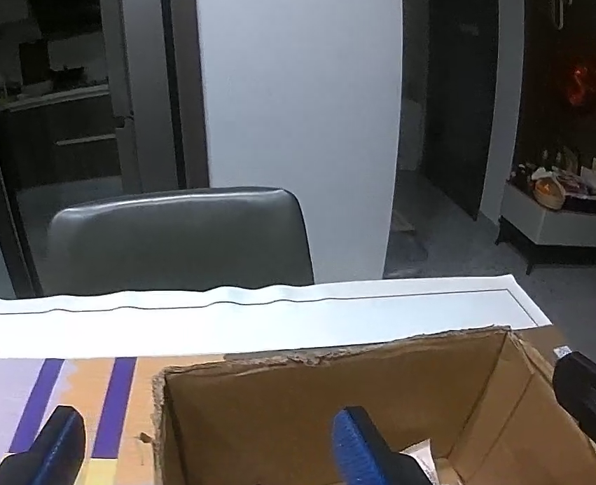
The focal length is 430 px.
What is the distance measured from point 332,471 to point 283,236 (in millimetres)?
364

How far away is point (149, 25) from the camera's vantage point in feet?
3.810

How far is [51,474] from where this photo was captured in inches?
2.95

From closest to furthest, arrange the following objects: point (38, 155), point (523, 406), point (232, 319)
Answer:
point (523, 406) → point (232, 319) → point (38, 155)

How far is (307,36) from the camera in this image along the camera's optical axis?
1.144 metres

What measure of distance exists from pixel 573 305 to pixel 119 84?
2.316 meters

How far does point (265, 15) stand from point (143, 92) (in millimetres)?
481

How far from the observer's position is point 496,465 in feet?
0.883

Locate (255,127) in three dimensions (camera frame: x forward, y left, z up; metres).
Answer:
(1.238, 0.116, 0.341)

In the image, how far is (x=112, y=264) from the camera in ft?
1.831

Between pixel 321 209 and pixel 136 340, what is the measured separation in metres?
0.996

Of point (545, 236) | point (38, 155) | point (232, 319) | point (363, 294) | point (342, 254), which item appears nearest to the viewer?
point (232, 319)

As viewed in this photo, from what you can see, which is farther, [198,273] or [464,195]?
[464,195]

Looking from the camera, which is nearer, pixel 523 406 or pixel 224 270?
pixel 523 406

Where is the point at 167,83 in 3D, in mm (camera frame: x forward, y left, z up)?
(1217, 377, 499)

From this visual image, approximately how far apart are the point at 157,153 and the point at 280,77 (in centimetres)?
49.6

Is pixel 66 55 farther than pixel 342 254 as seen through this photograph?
Yes

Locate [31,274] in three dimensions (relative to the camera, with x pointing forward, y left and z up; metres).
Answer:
(1.431, 1.021, -0.102)

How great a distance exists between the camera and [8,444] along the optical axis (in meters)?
0.305

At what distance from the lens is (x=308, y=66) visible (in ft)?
3.886

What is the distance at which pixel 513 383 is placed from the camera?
0.851 feet

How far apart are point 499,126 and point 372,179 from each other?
1.538 meters

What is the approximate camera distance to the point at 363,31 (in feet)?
3.813
